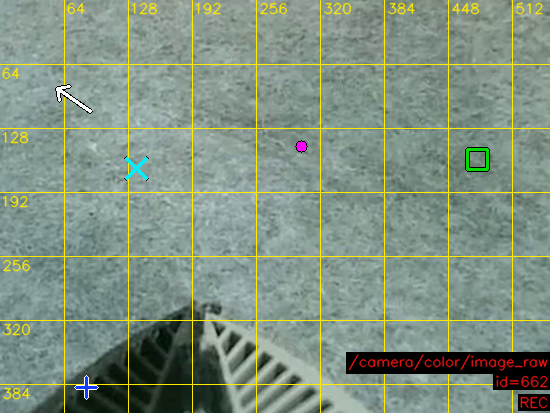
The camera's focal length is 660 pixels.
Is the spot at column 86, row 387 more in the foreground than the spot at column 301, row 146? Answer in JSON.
{"value": true}

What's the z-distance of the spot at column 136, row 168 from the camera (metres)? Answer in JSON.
{"value_m": 0.239}

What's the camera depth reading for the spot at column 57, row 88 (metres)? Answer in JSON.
{"value_m": 0.260}

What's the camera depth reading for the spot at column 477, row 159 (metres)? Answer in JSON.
{"value_m": 0.236}

